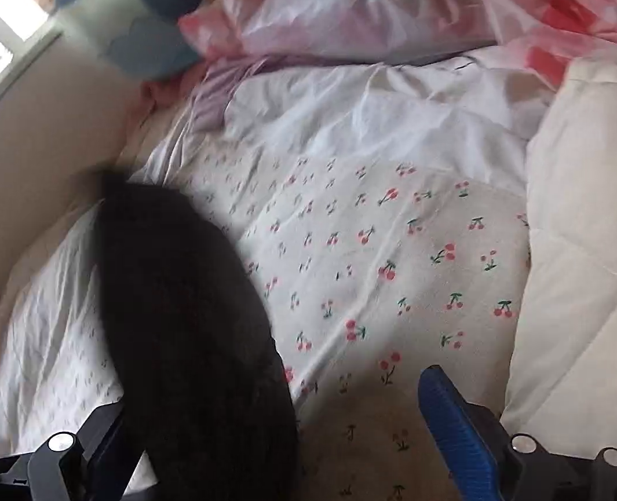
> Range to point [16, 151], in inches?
25 inches.
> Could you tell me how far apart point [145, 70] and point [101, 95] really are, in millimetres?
147 millimetres.
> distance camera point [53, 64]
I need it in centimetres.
64 centimetres.
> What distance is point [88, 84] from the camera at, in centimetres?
71 centimetres.
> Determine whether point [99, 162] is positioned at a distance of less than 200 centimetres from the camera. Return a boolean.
True
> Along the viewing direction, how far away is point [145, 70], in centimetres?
70 centimetres.
